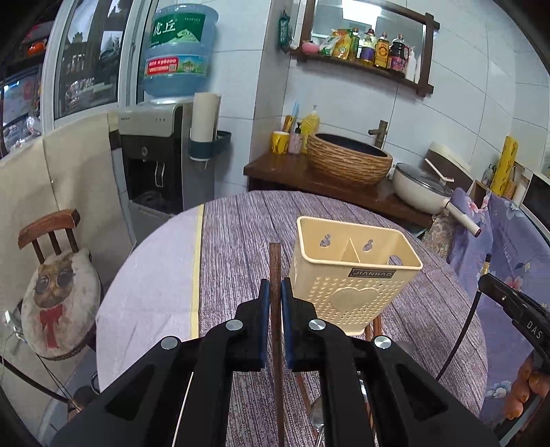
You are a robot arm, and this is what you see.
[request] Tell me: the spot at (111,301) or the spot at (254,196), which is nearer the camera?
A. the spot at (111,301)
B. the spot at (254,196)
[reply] A. the spot at (111,301)
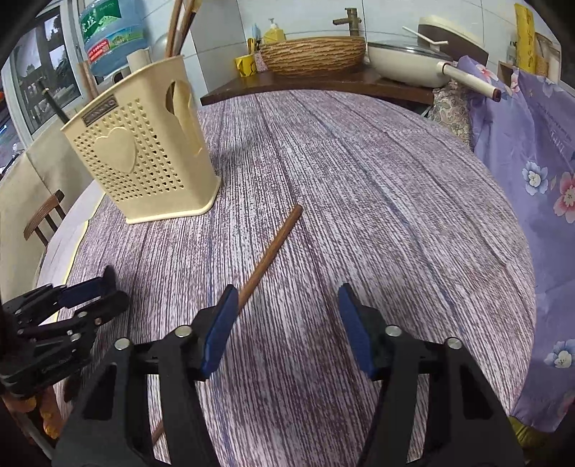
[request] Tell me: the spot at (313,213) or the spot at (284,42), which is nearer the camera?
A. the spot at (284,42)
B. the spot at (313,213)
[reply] B. the spot at (313,213)
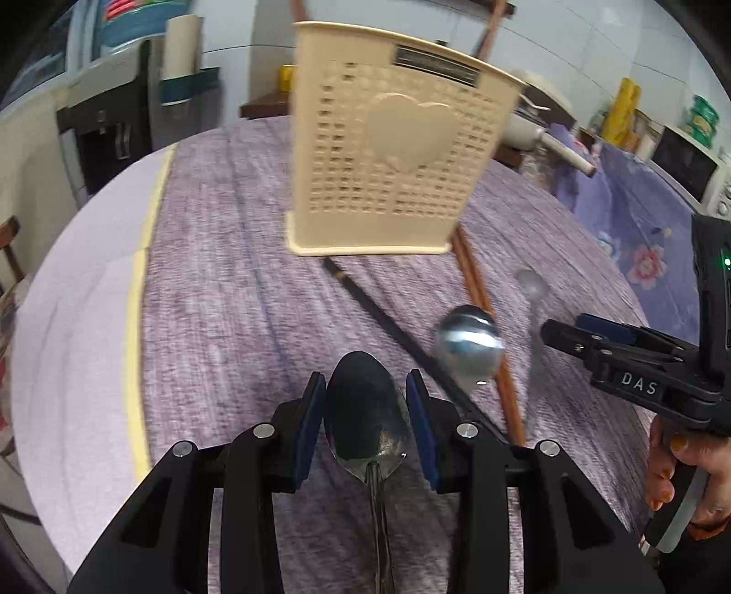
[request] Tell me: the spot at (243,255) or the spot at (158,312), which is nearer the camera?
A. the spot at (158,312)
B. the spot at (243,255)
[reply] A. the spot at (158,312)
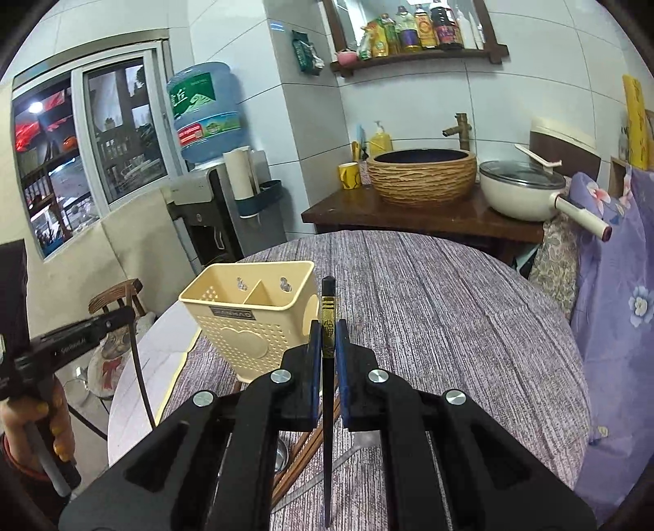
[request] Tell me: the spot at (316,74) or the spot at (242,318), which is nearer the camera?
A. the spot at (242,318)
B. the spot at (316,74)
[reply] A. the spot at (242,318)
